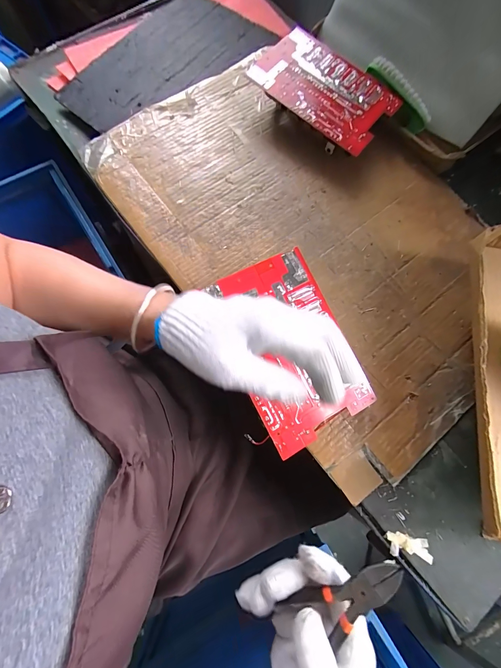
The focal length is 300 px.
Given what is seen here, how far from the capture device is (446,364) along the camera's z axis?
375mm

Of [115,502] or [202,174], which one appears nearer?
[115,502]

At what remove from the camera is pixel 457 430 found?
0.356 m

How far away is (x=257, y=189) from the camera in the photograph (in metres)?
0.430

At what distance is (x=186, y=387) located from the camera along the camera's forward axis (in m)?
0.472

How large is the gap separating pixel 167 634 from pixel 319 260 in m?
0.953

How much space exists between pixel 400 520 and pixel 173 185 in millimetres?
511

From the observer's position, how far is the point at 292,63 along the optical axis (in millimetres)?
422

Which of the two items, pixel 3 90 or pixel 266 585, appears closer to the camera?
pixel 266 585

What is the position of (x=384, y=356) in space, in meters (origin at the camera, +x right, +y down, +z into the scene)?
(0.168, 0.028, 0.376)

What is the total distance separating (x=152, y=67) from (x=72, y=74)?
0.158 m

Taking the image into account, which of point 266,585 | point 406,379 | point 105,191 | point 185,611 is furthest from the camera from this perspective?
point 185,611

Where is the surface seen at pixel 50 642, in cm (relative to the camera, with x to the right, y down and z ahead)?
(-10.3, 16.0, 15.5)

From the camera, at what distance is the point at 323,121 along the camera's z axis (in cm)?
41.0

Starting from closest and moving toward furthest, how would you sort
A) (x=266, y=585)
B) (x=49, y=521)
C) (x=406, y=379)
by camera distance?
(x=49, y=521) → (x=266, y=585) → (x=406, y=379)

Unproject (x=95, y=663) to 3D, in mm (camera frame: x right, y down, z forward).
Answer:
(-89, 190, 173)

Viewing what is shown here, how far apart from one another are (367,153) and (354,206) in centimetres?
7.5

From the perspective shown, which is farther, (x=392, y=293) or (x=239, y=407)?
(x=239, y=407)

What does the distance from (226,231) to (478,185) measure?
39.2cm

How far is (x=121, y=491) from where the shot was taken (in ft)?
0.677

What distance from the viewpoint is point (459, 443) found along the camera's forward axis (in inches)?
13.87

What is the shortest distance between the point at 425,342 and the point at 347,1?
0.500 m

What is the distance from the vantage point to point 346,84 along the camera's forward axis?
0.420 metres
